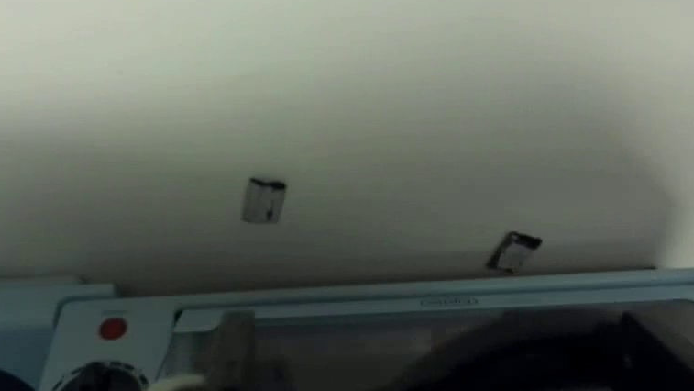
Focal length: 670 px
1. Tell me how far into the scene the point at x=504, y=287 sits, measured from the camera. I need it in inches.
12.7 inches
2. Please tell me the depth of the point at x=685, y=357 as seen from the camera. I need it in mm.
133 millimeters
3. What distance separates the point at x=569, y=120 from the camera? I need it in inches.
12.0 inches
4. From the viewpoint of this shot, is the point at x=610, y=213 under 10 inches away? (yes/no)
no
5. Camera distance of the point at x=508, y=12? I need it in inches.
10.7 inches
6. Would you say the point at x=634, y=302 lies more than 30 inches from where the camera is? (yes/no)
no
